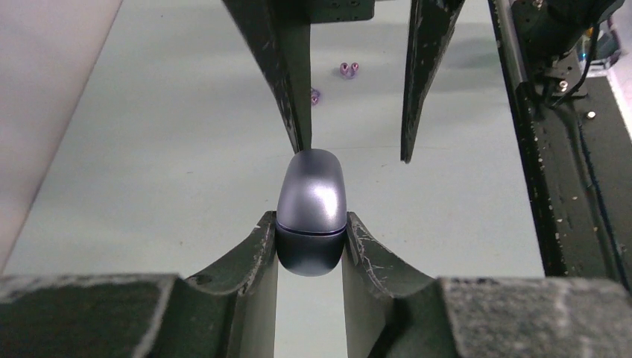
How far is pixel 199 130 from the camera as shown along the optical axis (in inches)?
19.75

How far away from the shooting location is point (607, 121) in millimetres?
433

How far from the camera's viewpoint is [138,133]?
1.671ft

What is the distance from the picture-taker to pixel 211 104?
0.519 metres

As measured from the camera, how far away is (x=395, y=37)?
21.23 inches

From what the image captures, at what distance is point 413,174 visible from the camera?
0.436m

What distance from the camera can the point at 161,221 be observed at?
445 mm

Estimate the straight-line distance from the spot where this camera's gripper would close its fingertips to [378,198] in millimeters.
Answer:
290

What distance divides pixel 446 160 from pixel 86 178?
532mm

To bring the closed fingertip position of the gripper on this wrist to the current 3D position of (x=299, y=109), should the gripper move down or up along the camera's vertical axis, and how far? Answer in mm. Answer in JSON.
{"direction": "up", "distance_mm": 54}

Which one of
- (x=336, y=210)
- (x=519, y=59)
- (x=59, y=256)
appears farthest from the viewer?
(x=519, y=59)

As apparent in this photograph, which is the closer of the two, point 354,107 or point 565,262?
point 565,262

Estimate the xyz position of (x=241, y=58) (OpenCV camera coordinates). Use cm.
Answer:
(-13.2, -20.9, 55.3)

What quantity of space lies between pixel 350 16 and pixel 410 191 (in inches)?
11.64

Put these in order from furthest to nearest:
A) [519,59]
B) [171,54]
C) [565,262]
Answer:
1. [171,54]
2. [519,59]
3. [565,262]

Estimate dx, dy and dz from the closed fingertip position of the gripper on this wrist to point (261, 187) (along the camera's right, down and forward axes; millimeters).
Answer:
(-77, -8, 301)

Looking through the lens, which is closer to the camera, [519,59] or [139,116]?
[519,59]

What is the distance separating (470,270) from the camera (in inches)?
14.99

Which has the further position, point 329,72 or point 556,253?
point 329,72

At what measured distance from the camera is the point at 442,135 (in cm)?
45.7

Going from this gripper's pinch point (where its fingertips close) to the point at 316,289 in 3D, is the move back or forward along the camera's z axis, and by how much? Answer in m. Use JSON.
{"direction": "forward", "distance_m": 0.239}

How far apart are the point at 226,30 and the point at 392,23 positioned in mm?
299

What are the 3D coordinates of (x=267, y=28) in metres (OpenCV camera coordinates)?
(-0.021, -0.063, 0.133)

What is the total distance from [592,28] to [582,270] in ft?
1.054

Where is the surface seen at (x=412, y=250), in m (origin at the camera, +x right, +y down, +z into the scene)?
(0.117, 0.088, 0.397)

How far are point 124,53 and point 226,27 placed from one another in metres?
0.195

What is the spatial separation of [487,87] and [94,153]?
2.030 feet
